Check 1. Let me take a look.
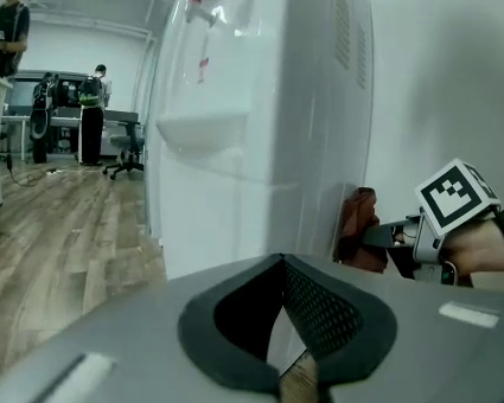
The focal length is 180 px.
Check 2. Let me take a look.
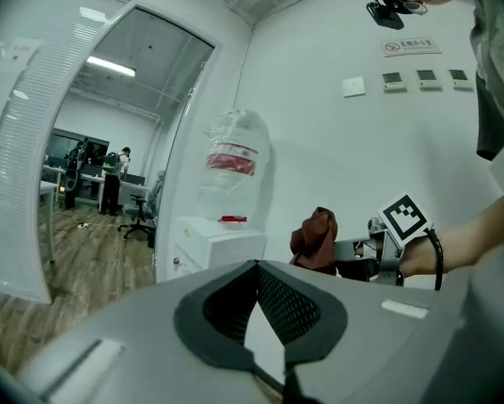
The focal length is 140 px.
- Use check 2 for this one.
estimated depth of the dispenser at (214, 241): 0.402 m
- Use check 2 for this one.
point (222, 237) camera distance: 0.435 m
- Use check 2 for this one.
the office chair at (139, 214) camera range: 2.002 m
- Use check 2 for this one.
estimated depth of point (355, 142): 0.383 m
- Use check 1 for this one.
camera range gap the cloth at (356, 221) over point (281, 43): 0.119 m
